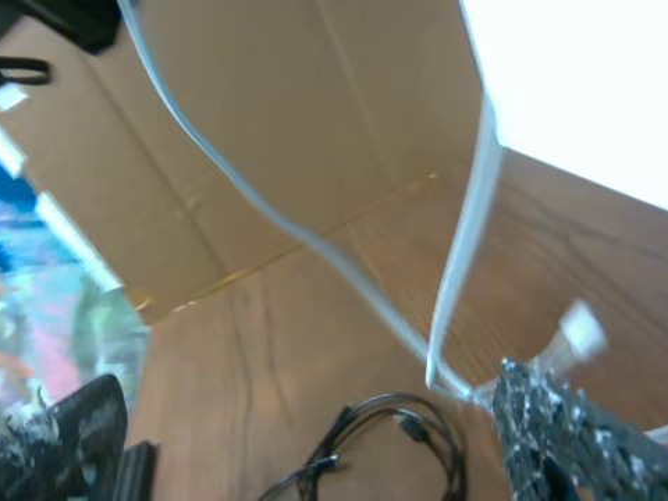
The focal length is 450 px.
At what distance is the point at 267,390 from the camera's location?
2.041 feet

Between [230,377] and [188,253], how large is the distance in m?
0.313

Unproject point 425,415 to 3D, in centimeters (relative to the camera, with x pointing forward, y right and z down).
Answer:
(49.2, 9.6, 17.7)

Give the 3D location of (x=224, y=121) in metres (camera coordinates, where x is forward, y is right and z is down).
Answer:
(0.798, -0.197, -0.232)

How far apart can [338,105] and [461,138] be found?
259 millimetres

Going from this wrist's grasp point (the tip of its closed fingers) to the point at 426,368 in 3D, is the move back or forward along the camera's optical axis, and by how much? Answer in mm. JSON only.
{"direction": "forward", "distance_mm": 449}

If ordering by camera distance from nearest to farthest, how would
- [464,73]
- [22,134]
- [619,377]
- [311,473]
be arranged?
[619,377]
[311,473]
[22,134]
[464,73]

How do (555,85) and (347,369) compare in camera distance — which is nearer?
(347,369)

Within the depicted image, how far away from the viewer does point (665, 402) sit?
41.0 centimetres

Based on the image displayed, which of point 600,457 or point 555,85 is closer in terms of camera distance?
point 600,457

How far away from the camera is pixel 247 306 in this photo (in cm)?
82.1

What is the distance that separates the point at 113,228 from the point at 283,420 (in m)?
0.513

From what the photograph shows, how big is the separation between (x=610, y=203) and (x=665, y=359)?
0.274 meters

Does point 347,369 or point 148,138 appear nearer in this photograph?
point 347,369

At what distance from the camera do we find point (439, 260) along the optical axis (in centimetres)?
70.2

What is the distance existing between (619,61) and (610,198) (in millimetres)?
191

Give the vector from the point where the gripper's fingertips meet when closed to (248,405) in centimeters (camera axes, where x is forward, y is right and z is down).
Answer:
(51.7, -11.0, 17.8)

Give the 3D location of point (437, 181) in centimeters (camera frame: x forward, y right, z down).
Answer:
(91.1, 20.2, -13.6)

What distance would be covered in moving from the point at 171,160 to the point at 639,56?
0.694m

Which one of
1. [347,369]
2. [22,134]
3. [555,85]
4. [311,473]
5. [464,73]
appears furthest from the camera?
[464,73]

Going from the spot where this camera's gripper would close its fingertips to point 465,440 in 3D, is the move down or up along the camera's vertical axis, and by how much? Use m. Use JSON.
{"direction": "down", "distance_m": 0.151}

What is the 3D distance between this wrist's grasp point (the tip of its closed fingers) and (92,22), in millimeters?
165

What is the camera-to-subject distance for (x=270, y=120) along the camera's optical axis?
817 millimetres

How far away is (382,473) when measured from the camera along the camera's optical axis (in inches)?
17.97

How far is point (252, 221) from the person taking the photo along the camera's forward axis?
889 mm

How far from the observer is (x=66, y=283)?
85.6 cm

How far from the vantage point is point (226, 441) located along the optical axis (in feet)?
1.880
